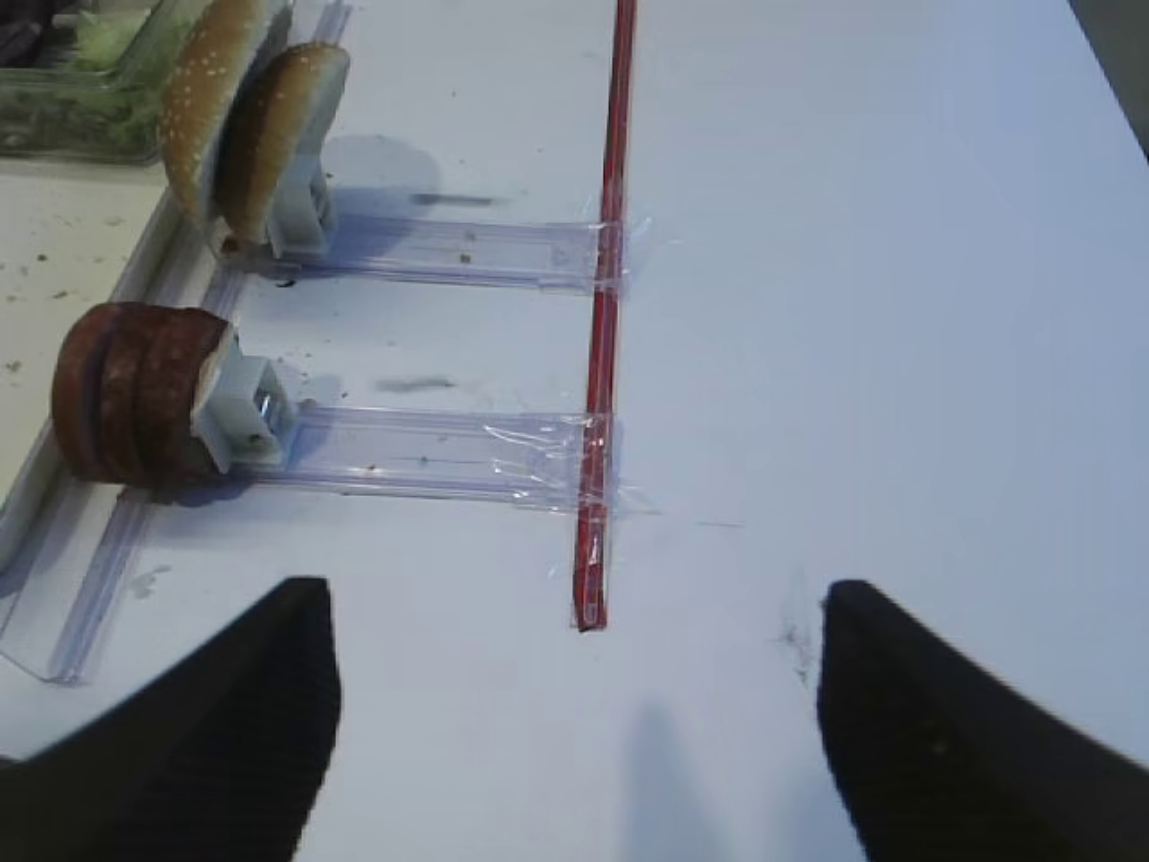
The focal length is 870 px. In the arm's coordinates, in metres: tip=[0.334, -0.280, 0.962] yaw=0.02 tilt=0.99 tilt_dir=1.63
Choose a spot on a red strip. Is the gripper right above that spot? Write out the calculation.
Red strip: at (604, 327)
Spot straight below the gripper: (611, 846)
Offset right in the picture ≈ 0.002 m
Offset up in the picture ≈ 0.199 m
Picture right, in the arm's axes = (cos(yaw), sin(yaw)) = (cos(0.02), sin(0.02)) = (1.000, 0.020)
Picture up, in the arm's axes = (-sin(yaw), cos(yaw)) = (-0.020, 1.000)
Move = offset right · picture right + offset up · picture up = 0.002 · (1.000, 0.020) + 0.199 · (-0.020, 1.000) = (-0.002, 0.199) m
Goal = tip + move = (0.334, -0.280) + (-0.002, 0.199) = (0.332, -0.081) m
Length of the move = √((-0.002)² + 0.199²) = 0.199 m
Lined up (within 0.02 m)? 0.199 ≥ 0.02, so no
